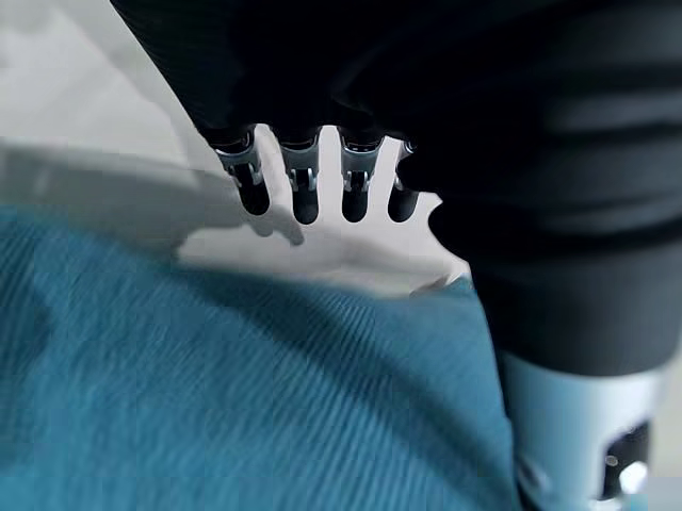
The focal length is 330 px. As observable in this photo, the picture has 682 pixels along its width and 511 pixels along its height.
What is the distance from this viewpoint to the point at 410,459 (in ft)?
0.336

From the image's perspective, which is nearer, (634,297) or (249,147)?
(634,297)

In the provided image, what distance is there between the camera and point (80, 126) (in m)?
0.145

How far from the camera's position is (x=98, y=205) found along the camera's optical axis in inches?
5.94

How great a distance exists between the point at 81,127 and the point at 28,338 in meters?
0.095

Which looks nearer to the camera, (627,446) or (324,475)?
(627,446)

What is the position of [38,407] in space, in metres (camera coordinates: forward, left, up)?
(0.099, 0.092, -0.040)

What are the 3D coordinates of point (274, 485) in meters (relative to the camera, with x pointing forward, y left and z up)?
(0.092, 0.020, -0.058)

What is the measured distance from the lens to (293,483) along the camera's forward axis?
9.2cm

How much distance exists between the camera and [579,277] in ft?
0.167

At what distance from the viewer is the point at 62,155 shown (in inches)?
5.69

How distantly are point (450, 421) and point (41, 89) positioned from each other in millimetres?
209

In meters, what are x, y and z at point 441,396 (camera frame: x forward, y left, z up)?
(0.118, -0.033, -0.043)

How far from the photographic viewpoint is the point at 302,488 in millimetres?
92

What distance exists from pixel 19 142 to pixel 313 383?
159 mm

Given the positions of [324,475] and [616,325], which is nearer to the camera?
[616,325]

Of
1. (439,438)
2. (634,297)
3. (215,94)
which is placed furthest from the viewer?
(439,438)

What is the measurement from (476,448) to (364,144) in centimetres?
11.5

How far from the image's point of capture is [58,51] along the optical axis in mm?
138

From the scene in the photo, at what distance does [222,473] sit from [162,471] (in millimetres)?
16

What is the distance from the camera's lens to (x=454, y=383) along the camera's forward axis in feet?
0.401

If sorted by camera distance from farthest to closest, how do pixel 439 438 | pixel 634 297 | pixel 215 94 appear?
pixel 439 438
pixel 215 94
pixel 634 297
